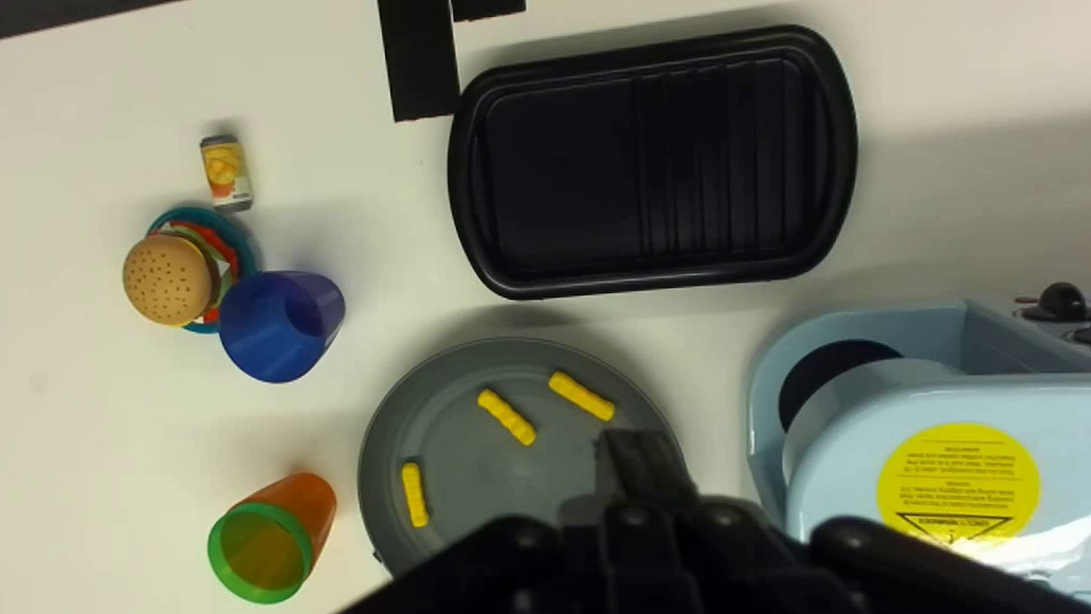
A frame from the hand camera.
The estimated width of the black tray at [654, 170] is 6.1 inches.
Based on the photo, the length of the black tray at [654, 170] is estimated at 10.4 inches.
